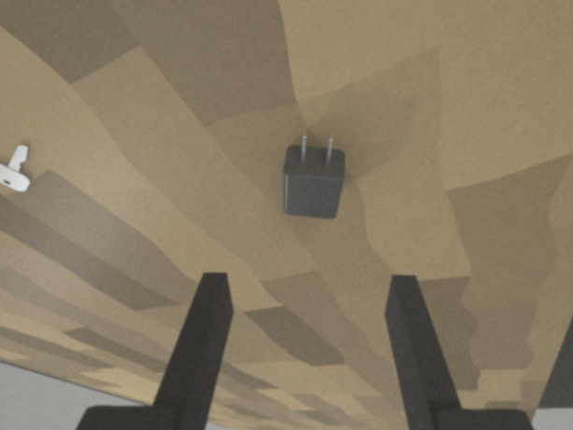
Question: fingers to the key how far
[A] 5 inches [B] 14 inches [C] 3 inches [D] 8 inches
Answer: [D]

Question: Along the approach axis only, how far from the fingertips to the charger?
[A] 3 inches [B] 1 inch
Answer: [A]

Question: Left or right of the claw is pixel (355,359)?
[A] left [B] right
Answer: [B]

Question: How far is pixel (355,359) from me, looking through this camera?
[A] 18 inches [B] 5 inches [C] 11 inches [D] 7 inches
Answer: [A]

Question: How far is pixel (535,189) displaced sideways from the gripper fingers?
[A] left: 5 inches [B] right: 5 inches
Answer: [B]

Question: Is pixel (410,195) leftwards compared to the claw?
[A] Yes [B] No
Answer: [B]

Question: Ignoring left-right and up-down, how far ahead of the fingers along the gripper's axis is pixel (410,195)? Round it.
Answer: 4 inches

